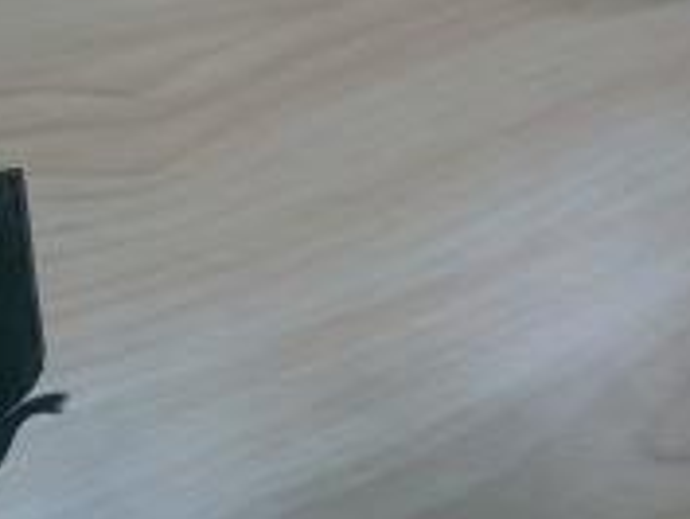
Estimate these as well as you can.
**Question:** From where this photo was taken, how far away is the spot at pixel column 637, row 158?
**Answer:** Roughly 0.182 meters from the viewpoint.

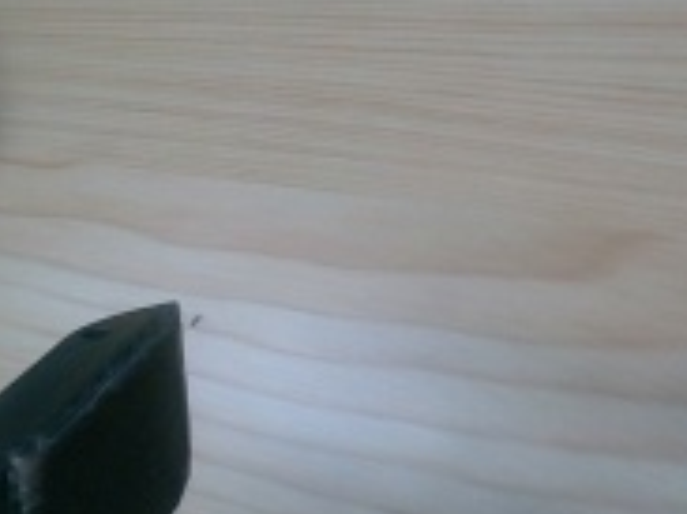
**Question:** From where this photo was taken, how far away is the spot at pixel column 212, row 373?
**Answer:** Roughly 0.157 meters from the viewpoint.

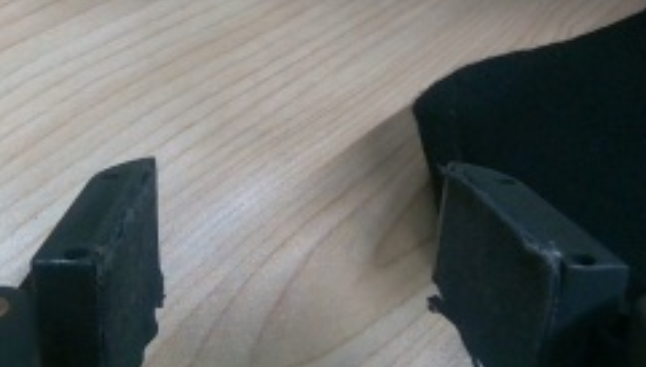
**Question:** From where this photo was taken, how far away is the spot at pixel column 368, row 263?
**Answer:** Roughly 0.138 meters from the viewpoint.

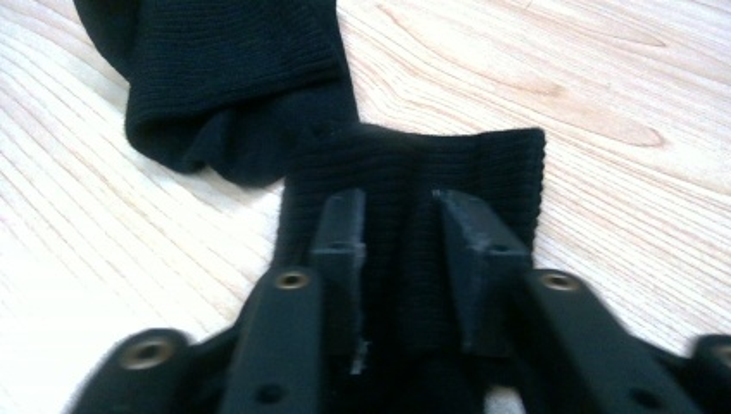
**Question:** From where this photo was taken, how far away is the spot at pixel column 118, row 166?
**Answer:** Roughly 0.134 meters from the viewpoint.

